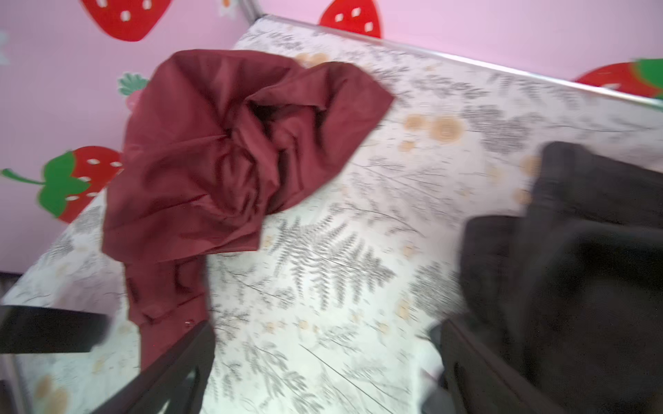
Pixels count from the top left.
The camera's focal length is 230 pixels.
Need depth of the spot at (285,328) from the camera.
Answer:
0.265 m.
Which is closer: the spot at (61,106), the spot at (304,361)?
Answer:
The spot at (304,361).
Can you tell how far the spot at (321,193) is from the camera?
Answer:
0.322 m.
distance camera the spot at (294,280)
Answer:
0.284 m.
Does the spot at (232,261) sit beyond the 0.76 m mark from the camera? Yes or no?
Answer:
No.
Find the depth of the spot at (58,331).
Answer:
0.270 m.
